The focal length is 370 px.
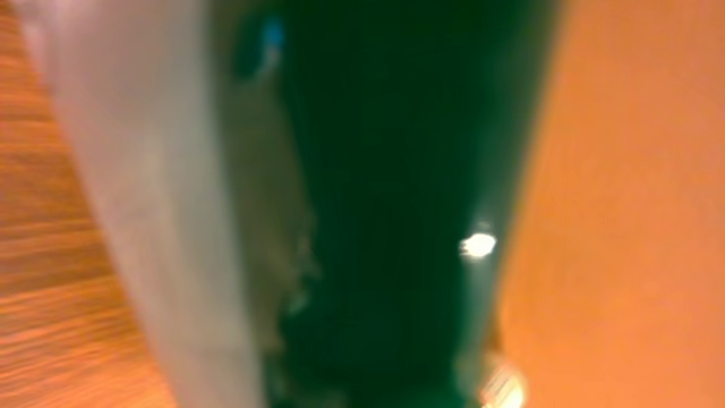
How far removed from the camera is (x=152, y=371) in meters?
0.186

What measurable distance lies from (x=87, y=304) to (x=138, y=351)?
0.112 feet

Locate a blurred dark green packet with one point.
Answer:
[385, 228]

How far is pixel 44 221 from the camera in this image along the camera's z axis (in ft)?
0.532

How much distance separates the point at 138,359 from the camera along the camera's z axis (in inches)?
7.19

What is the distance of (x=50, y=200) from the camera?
0.537 feet

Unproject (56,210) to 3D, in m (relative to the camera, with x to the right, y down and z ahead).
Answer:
(-0.137, 0.003, 0.165)

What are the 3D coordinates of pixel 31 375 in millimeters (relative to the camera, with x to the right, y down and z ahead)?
(-139, 73, 155)

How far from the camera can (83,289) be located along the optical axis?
16.9 cm

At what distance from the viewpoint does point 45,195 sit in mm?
163

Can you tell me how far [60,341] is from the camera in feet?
0.533

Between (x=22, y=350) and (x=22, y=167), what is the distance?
0.256 ft

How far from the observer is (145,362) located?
185 mm
